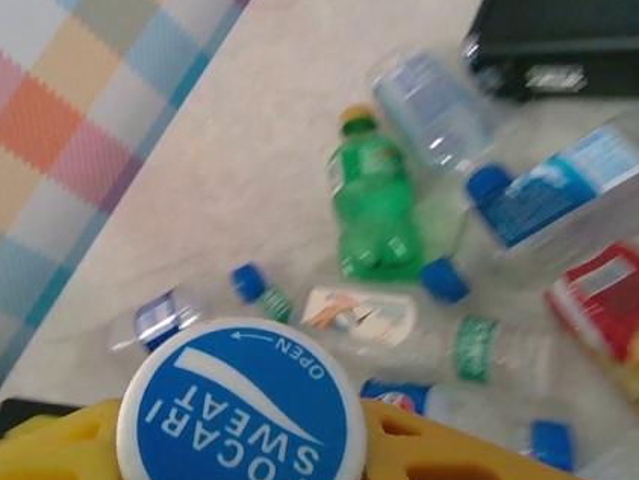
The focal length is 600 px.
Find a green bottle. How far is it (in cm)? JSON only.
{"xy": [371, 188], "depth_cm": 43.3}
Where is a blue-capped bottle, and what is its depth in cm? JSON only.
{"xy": [244, 433], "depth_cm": 7.4}
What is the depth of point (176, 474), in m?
0.070
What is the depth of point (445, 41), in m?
0.534
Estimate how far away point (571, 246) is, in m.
0.355
